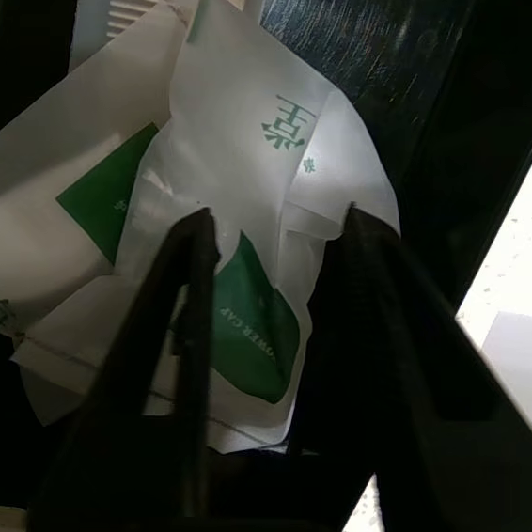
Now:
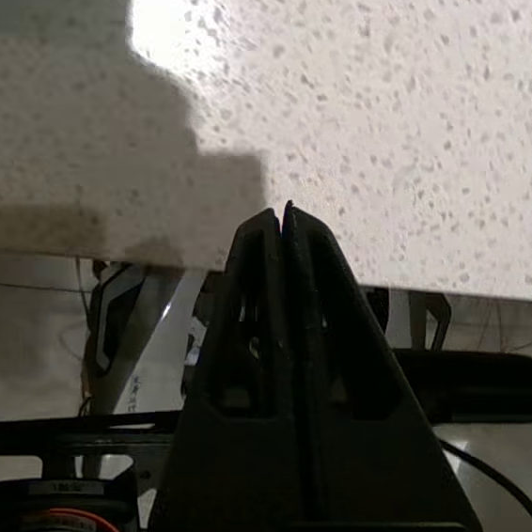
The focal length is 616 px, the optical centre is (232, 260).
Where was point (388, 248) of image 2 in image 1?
out of view
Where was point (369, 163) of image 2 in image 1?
out of view
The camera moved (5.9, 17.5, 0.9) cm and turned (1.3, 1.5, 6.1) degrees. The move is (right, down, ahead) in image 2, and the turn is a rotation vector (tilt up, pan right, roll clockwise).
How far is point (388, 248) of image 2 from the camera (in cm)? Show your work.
Same point in image 1: out of view, so can't triangulate
Estimated depth ≈ 25.4 cm
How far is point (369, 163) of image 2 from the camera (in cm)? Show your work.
Same point in image 1: out of view, so can't triangulate
Estimated depth ≈ 24.0 cm
